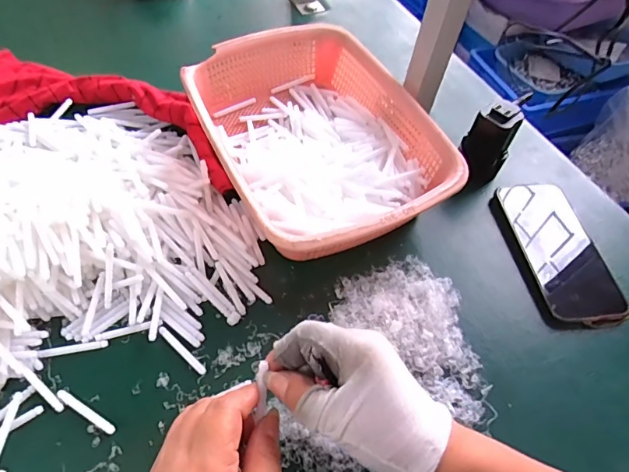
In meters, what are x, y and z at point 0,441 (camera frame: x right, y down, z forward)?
(-0.242, 0.158, 0.336)

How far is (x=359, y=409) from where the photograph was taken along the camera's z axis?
262 mm

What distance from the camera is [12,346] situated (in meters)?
0.37

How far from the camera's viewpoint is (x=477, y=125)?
1.645ft

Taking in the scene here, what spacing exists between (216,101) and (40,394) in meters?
0.36

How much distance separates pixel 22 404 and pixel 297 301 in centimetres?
24.6

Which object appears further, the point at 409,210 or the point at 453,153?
the point at 453,153

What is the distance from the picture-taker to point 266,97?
578 mm

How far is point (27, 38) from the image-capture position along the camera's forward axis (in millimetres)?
666

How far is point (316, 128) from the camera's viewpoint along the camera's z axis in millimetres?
529

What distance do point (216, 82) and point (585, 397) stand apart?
0.49 metres

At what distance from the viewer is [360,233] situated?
398 millimetres

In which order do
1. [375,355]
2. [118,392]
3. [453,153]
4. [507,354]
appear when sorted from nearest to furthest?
[375,355]
[118,392]
[507,354]
[453,153]

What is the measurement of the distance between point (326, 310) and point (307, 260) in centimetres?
5.4

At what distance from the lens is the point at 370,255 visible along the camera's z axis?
46.9 centimetres

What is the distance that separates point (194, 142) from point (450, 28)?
0.968ft

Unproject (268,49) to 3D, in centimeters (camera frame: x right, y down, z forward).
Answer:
(-5.6, -22.5, 54.7)

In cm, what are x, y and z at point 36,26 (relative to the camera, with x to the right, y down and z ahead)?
(-42.9, -32.5, 67.7)

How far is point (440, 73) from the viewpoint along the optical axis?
515 mm

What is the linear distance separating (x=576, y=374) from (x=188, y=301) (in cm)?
34.9

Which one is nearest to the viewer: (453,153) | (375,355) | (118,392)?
(375,355)

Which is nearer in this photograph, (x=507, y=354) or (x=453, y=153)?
(x=507, y=354)

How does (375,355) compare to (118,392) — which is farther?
(118,392)
